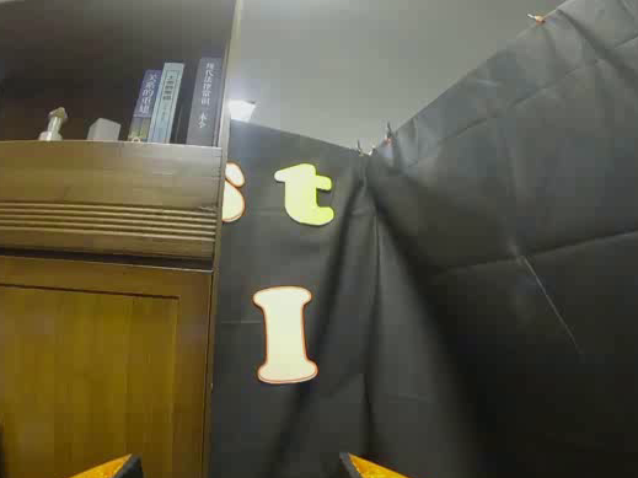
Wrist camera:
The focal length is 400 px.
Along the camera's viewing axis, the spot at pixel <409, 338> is 101.8cm out.
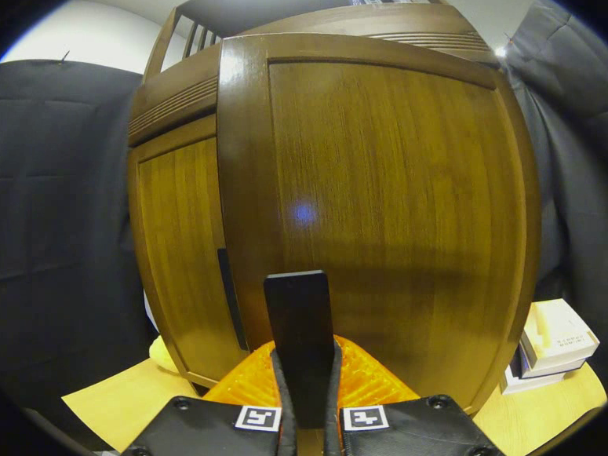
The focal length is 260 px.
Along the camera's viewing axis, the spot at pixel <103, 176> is 73.5cm out.
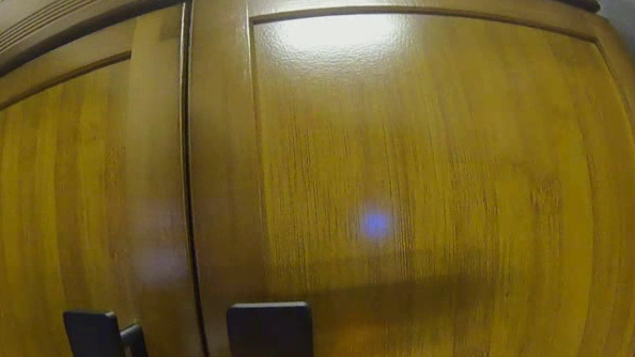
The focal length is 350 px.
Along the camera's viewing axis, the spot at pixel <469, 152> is 14.8cm out.
